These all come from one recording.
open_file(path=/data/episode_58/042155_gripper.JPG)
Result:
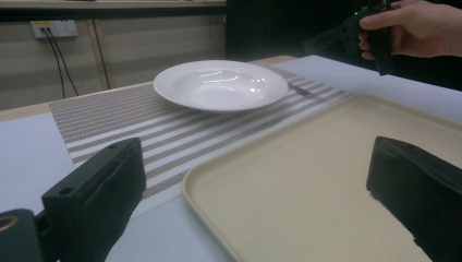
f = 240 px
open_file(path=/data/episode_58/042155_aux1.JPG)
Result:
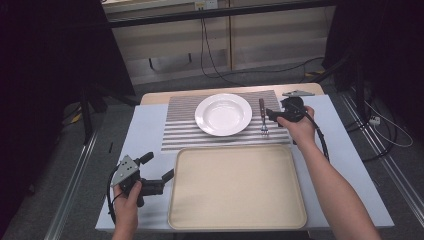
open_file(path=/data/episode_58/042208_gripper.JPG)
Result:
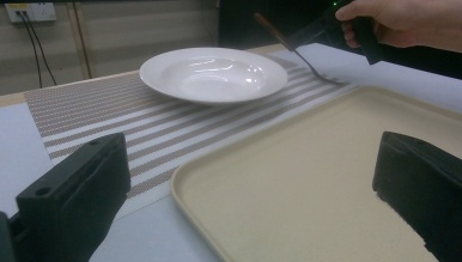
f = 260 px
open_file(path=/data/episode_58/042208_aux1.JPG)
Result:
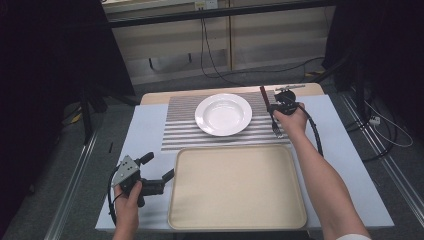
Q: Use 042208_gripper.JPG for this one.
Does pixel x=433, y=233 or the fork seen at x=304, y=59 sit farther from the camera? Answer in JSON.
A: {"value": "fork seen at x=304, y=59"}
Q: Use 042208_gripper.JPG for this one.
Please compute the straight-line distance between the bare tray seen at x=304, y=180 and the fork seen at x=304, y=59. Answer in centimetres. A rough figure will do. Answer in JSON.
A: {"value_cm": 36}
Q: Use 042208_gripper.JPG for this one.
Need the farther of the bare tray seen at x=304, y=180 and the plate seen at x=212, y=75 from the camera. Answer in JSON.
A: {"value": "plate"}
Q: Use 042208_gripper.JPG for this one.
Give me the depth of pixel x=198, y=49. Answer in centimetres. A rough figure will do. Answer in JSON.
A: {"value_cm": 46}
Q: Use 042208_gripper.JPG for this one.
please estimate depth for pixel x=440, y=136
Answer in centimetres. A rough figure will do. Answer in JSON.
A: {"value_cm": 32}
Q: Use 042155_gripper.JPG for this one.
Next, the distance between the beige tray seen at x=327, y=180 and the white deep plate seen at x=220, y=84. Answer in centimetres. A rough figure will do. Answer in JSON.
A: {"value_cm": 27}
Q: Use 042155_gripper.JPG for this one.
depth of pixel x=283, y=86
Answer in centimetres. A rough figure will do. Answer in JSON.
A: {"value_cm": 38}
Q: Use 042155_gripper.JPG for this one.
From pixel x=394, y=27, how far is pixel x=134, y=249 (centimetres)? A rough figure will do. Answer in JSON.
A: {"value_cm": 44}
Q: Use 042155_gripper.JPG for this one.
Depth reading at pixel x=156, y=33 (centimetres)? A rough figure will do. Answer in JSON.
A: {"value_cm": 147}
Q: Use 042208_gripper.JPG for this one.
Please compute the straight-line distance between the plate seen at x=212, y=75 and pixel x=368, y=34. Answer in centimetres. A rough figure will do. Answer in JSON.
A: {"value_cm": 25}
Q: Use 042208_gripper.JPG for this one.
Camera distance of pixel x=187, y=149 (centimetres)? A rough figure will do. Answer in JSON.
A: {"value_cm": 27}
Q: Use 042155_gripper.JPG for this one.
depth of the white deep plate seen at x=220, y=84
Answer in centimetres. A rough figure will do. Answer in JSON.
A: {"value_cm": 44}
